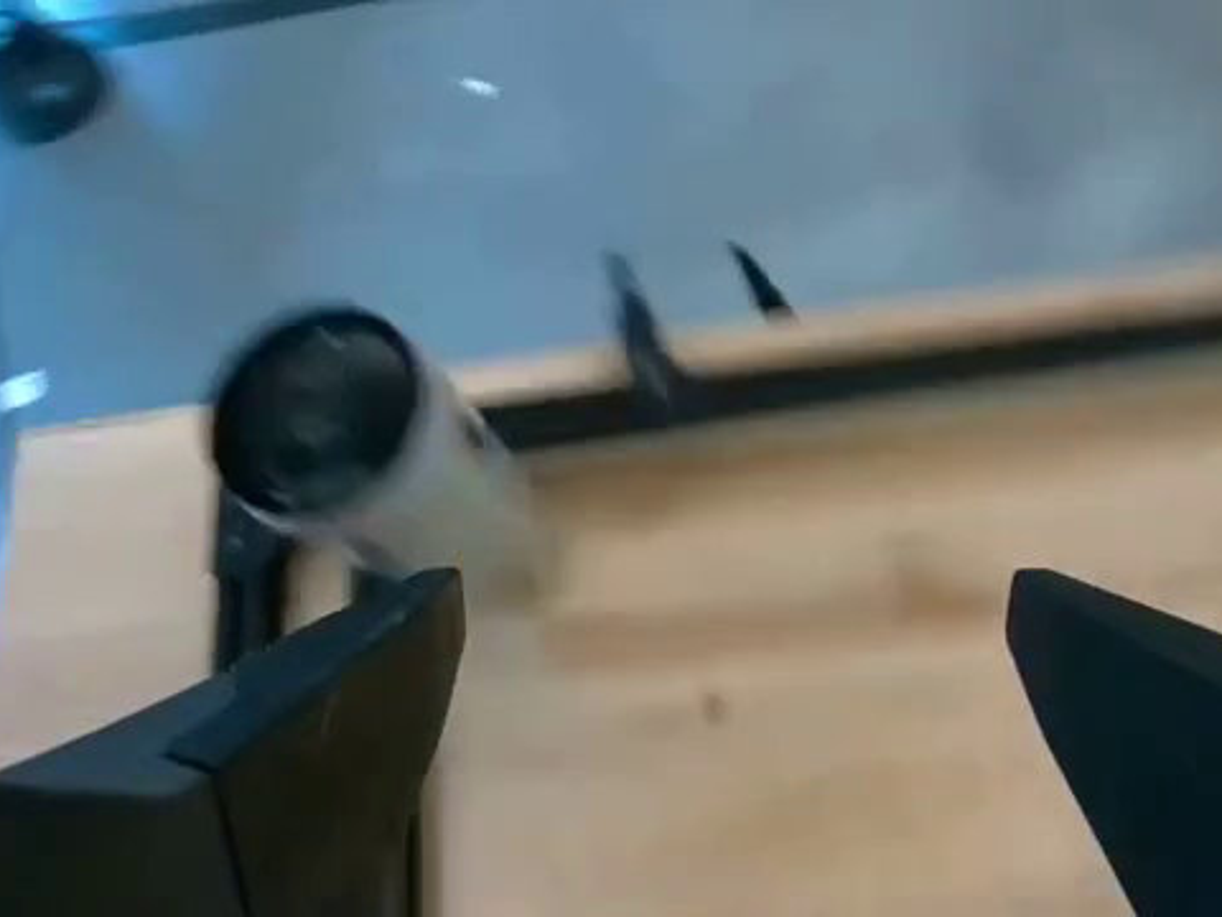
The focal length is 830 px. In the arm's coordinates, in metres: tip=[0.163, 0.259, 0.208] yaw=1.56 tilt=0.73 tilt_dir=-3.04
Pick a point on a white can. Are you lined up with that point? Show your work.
White can: at (357, 457)
Going straight down, the gripper lands at: (760, 727)
Gap right in the image ≈ -0.091 m
Gap up in the image ≈ 0.051 m
Image right, in the arm's axes = (cos(yaw), sin(yaw)) = (cos(1.56), sin(1.56)) = (0.011, 1.000)
Image up, in the arm's axes = (-sin(yaw), cos(yaw)) = (-1.000, 0.011)
Move = gap right · image right + gap up · image up = -0.091 · (0.011, 1.000) + 0.051 · (-1.000, 0.011) = (-0.052, -0.090) m
New position = tip + move = (0.163, 0.259) + (-0.052, -0.090) = (0.111, 0.169) m
Distance to move = √((-0.052)² + (-0.090)²) = 0.104 m
Lined up (within 0.02 m)? 0.104 ≥ 0.02, so no
